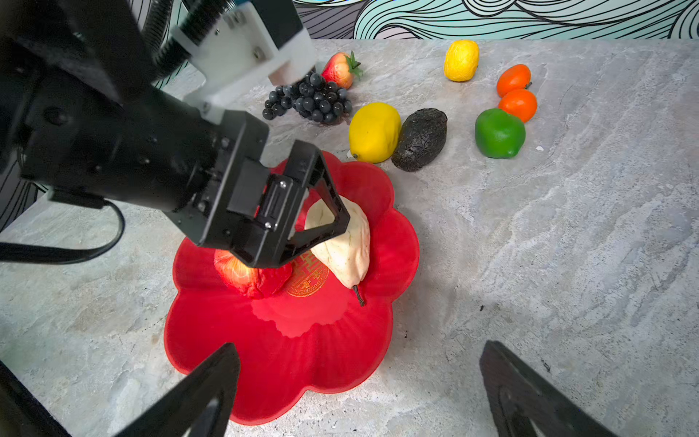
To increase the gap between the red apple at 249,279 and the avocado at 419,139 by moving only the red apple at 249,279, do I sweep it left or right in the image?
left
If a cloth were dragged sideways across the view toward the right, which would be the final one it met, the smaller lemon at 461,60 or the red apple at 249,279?
the smaller lemon
From the camera's view, if a tape measure were pulled out from the smaller lemon at 461,60 to reach the gripper, which way would it extend, right or left?
left
If a horizontal line sweeps down the photo from its top edge, which would it touch first, the smaller lemon at 461,60 or the avocado at 419,139?
the smaller lemon
Pulled directly away from the camera, would the smaller lemon at 461,60 lead the way ahead of the red apple at 249,279?
yes
Under the rule 'ignore the beige pear at 348,246 unless it is the nearer of it and the smaller lemon at 461,60 to the lens', is the beige pear at 348,246 ignored?
no
